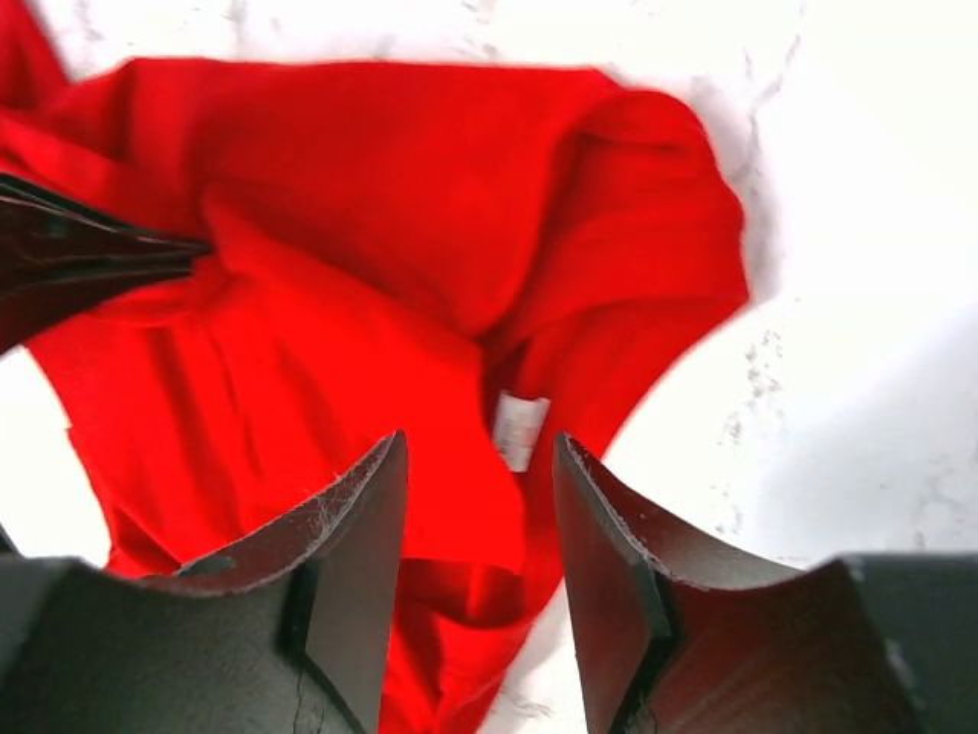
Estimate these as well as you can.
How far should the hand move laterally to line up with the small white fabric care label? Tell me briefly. About 0.014 m to the right.
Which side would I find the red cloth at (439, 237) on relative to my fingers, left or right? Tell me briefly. I'd say left.
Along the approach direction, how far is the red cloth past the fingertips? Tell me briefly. Around 0.084 m to go.
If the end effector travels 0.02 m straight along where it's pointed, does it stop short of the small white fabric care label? yes
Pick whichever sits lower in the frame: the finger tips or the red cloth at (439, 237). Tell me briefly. The finger tips are lower in the frame.
